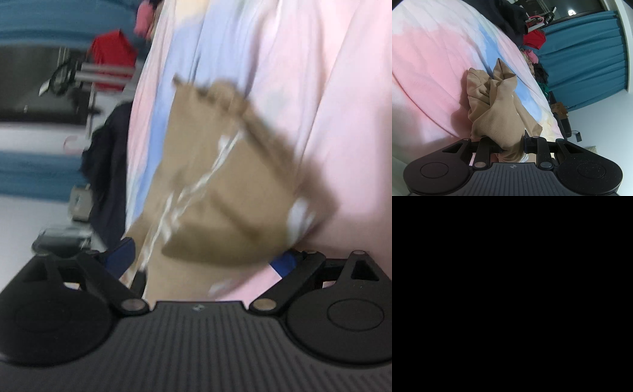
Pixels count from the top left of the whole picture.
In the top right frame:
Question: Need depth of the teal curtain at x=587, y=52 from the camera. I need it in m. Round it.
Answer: Roughly 1.36 m from the viewpoint.

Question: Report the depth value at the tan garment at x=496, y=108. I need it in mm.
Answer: Roughly 111 mm.

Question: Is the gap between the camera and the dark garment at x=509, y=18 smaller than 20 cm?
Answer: No

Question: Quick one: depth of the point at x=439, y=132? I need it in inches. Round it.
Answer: About 5 in from the camera.

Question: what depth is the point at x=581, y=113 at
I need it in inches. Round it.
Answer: 78 in.

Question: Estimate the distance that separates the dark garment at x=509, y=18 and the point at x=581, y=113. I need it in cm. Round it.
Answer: Straight line: 220 cm.

